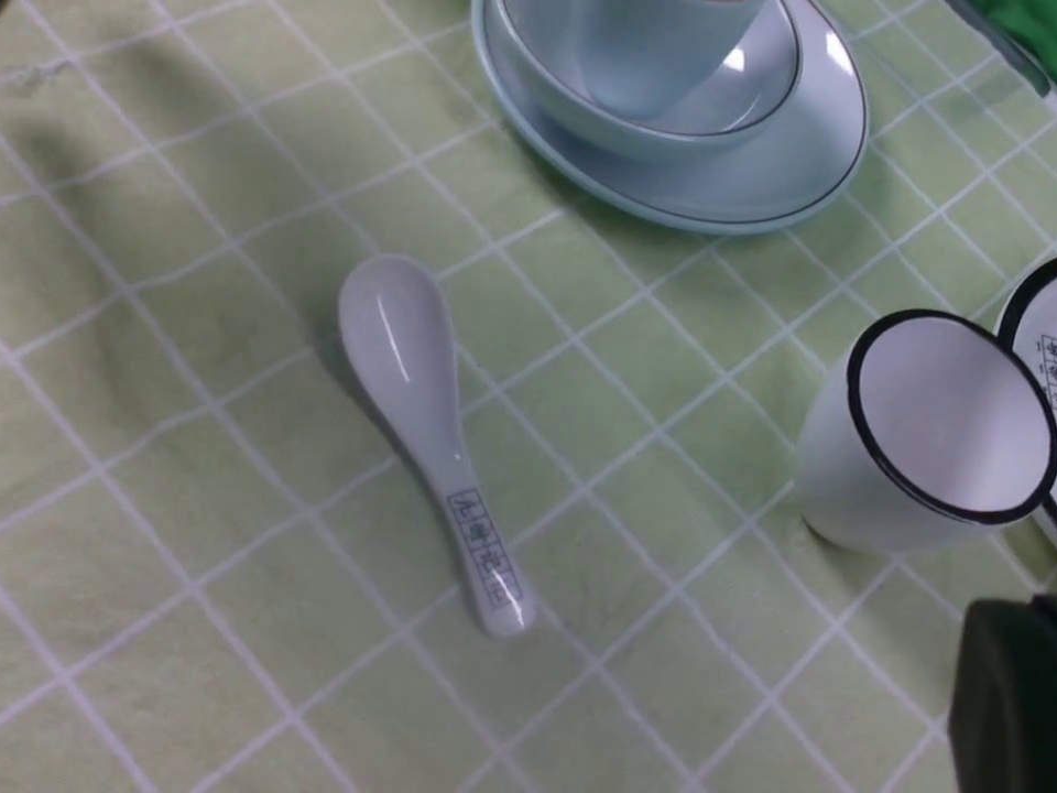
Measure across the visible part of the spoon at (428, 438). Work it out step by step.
Real size ~ 13.5 cm
Edge pixels: (375, 256), (485, 629)
Size in pixels = sqrt((485 - 375)**2 + (629 - 256)**2) = 389 px
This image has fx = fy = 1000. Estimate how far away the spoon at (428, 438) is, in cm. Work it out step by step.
Depth = focal length * real size / size in pixels = 1000 * 13.5 / 389 = 34.7 cm
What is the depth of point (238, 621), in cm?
31.2
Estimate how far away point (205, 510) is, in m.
0.325
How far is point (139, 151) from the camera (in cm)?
38.5
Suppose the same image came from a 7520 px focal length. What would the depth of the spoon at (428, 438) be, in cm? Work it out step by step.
Depth = focal length * real size / size in pixels = 7520 * 13.5 / 389 = 261.0 cm
